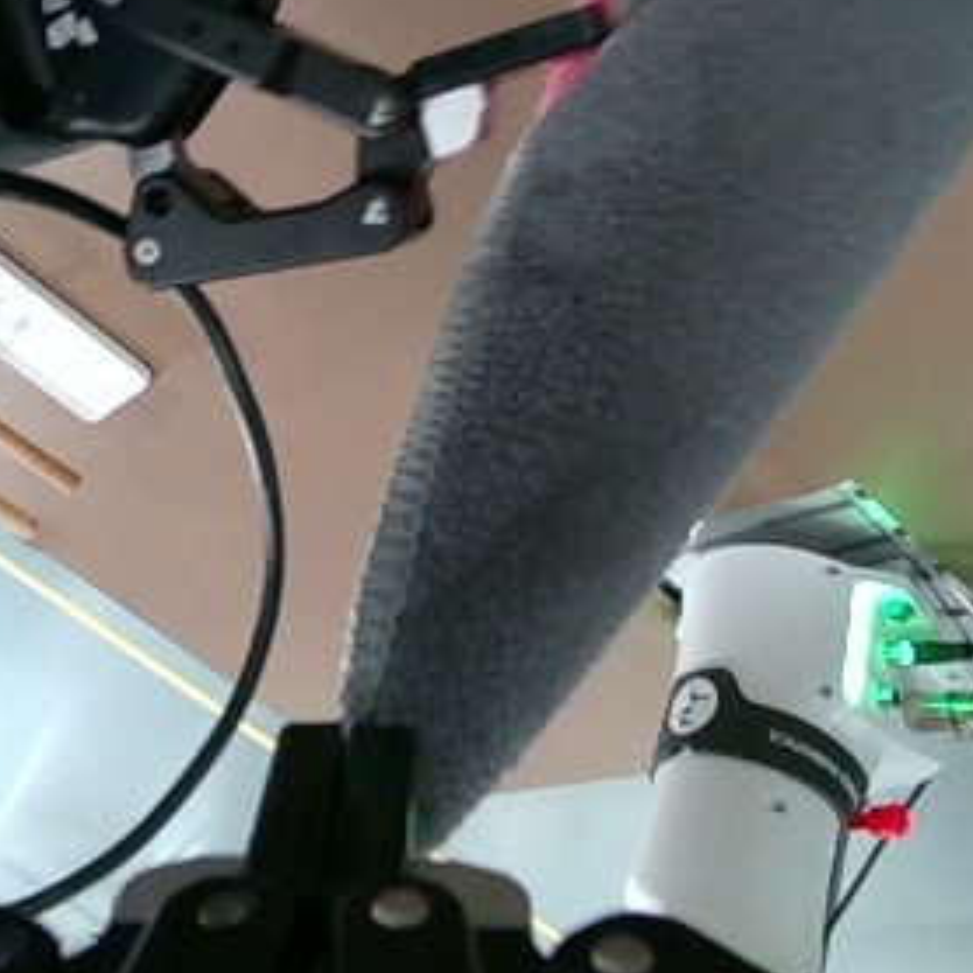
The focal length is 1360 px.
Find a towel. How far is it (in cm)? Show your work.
Location: (750, 138)
Endpoints: (548, 101), (853, 312)
Size in the image = sqrt((853 - 548)^2 + (312 - 101)^2) = 371 px
Actual size ≈ 5.2 cm
Distance = focal length * actual size / size in the image = 1360 * 5.2 / 371 = 19.1 cm
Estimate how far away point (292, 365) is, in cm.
92.9
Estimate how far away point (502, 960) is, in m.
0.116
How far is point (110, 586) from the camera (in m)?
1.351
